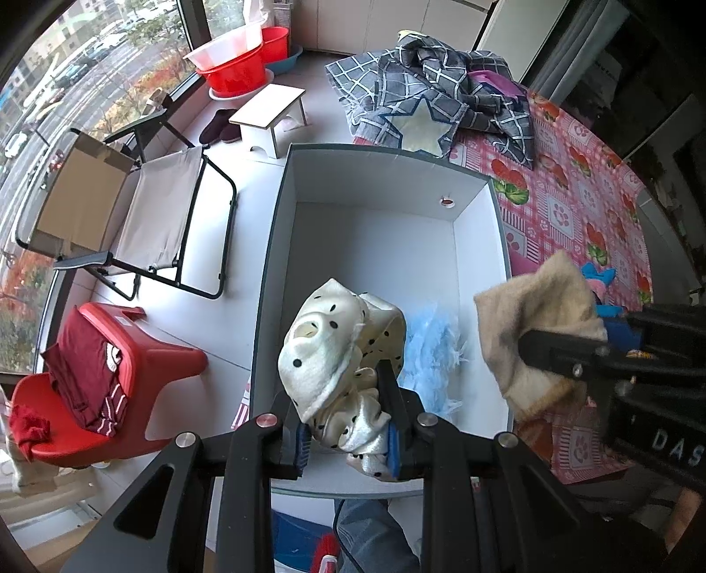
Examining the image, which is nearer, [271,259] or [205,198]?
[271,259]

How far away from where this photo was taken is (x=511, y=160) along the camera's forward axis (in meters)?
0.365

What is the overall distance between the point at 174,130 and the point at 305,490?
0.899m

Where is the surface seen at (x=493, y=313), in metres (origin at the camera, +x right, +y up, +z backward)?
(0.066, -0.006, -0.110)

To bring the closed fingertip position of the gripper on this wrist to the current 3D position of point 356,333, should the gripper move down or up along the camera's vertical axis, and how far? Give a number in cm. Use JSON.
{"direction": "up", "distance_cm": 2.4}

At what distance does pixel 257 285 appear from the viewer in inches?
32.79

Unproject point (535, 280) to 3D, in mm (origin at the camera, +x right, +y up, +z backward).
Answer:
(80, 8, -95)

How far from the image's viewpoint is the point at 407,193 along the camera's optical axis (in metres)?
0.276

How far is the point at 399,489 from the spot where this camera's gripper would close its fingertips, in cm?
11.4

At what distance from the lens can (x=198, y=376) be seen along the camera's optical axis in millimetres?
754

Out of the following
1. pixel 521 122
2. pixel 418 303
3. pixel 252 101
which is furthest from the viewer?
pixel 252 101

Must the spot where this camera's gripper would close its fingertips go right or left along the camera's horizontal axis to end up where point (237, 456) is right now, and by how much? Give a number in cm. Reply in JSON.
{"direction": "left", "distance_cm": 2.9}

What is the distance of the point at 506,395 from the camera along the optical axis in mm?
111

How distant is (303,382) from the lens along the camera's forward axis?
0.081m

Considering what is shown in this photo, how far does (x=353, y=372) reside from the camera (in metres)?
0.084

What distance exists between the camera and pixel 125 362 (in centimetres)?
45.7

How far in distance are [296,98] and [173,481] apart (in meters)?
1.131

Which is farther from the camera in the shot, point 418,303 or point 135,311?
point 135,311

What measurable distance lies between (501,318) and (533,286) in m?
0.020

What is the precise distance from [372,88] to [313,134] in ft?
2.495

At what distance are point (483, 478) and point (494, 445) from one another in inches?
0.43

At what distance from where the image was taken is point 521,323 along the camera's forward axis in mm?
101

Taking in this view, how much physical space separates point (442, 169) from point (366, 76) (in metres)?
0.317

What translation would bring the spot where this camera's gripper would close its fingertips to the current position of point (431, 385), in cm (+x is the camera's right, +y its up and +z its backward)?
(7.8, -4.3, -10.3)

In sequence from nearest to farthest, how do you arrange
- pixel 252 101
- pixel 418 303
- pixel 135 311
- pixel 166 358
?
pixel 418 303, pixel 166 358, pixel 135 311, pixel 252 101

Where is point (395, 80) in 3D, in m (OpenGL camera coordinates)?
(0.082, 0.368, -0.337)

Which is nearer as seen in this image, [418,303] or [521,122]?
[418,303]
